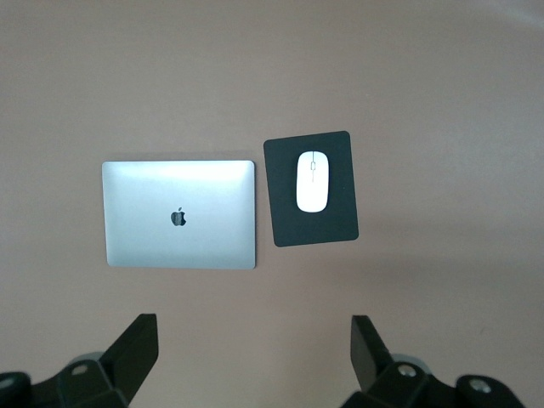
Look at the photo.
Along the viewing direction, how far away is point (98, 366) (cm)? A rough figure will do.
11

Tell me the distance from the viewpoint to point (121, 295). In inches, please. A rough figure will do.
27

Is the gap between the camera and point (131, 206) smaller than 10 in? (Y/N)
N.

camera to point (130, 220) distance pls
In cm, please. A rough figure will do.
66

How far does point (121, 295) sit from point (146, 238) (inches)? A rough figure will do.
5

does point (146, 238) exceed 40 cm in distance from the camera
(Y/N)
Y.

